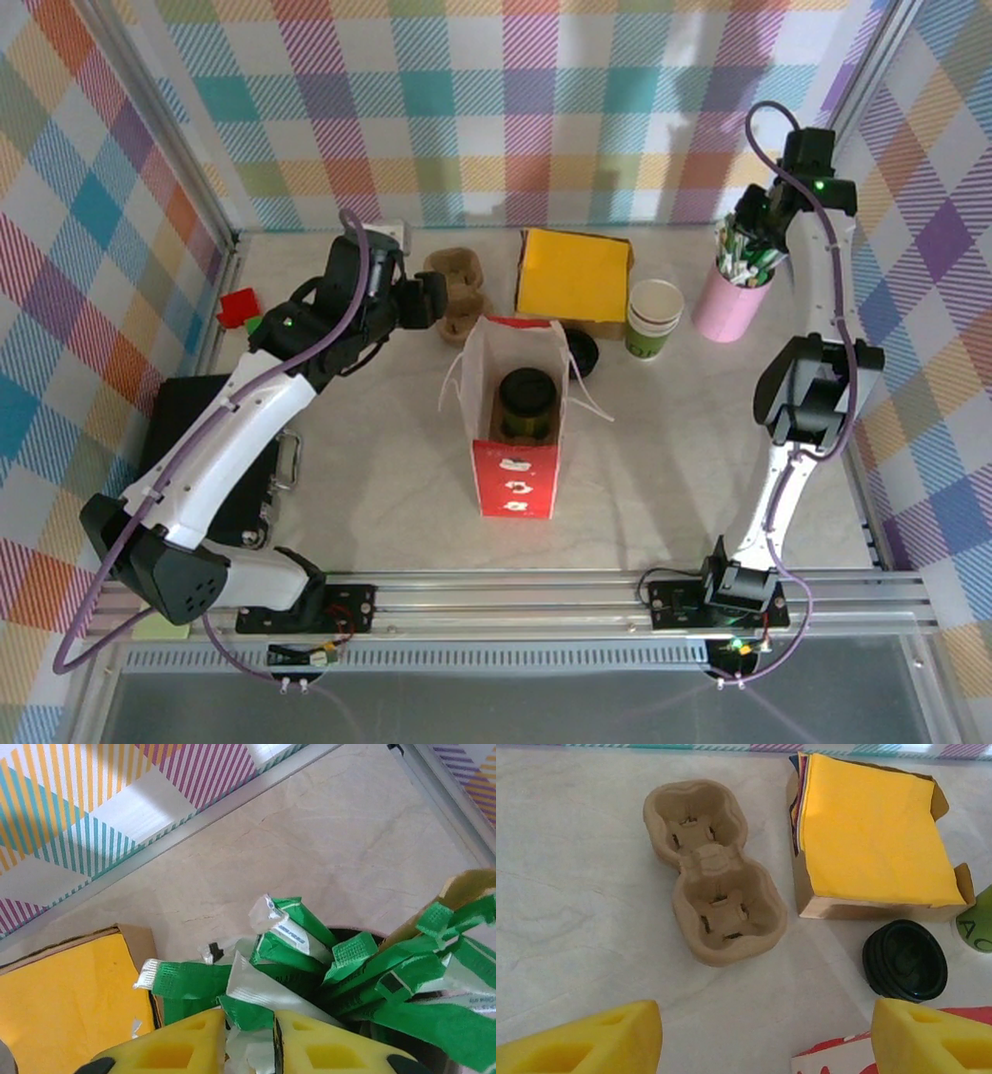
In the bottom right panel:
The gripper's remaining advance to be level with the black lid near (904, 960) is 27 centimeters.
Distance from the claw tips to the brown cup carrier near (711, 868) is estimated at 30 centimeters.
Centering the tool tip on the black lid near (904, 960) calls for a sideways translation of 16 centimeters to the right.
